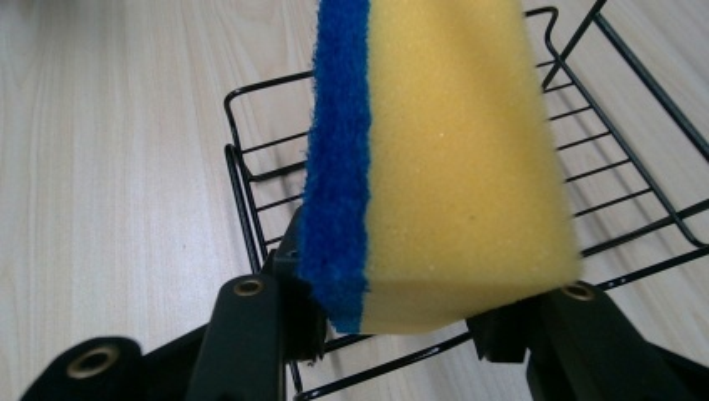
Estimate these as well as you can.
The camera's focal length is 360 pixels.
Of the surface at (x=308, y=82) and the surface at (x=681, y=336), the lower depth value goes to the surface at (x=681, y=336).
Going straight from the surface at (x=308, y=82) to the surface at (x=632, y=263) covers 22.6 cm.
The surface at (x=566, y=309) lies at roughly 6.4 cm from the camera.
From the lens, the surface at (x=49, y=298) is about 20.2 cm away.
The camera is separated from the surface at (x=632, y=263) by 19.8 cm.
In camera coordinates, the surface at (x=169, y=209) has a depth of 22.1 cm.
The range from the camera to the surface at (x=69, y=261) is 21.0 cm.
